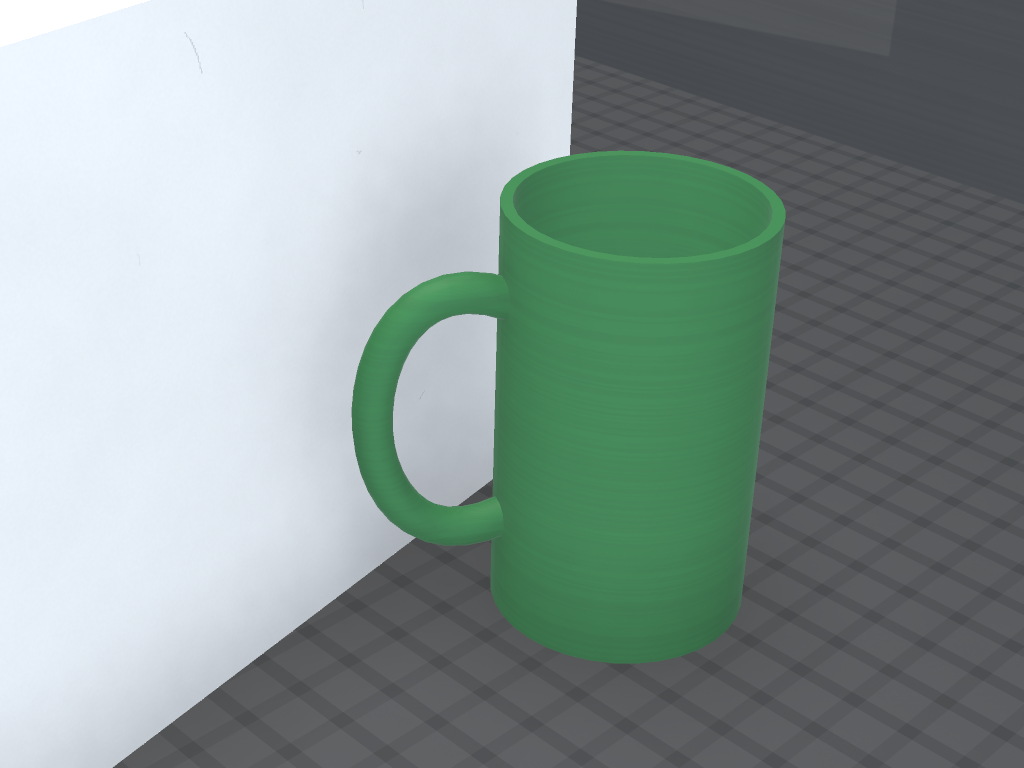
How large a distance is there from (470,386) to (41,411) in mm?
158

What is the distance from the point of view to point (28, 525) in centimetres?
33.7

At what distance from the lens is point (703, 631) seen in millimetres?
424

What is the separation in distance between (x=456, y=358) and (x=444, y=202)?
0.048 meters

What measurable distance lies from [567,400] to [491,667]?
74mm

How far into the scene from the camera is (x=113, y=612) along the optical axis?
0.367 metres

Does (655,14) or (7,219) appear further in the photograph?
(655,14)

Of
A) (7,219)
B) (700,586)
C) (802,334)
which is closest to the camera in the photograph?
(7,219)

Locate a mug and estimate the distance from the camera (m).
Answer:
(605,400), 0.385 m

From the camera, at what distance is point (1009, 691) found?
0.415 metres

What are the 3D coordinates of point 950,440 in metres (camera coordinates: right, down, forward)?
(0.135, 0.017, 0.520)

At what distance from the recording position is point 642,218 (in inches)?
16.96

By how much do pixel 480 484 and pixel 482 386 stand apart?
33mm

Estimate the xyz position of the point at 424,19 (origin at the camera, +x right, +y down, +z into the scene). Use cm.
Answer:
(-2.1, -8.6, 39.8)

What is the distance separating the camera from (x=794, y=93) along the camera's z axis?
0.814 meters

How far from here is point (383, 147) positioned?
39.9 cm

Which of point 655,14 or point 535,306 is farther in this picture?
point 655,14

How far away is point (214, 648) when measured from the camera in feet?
1.320
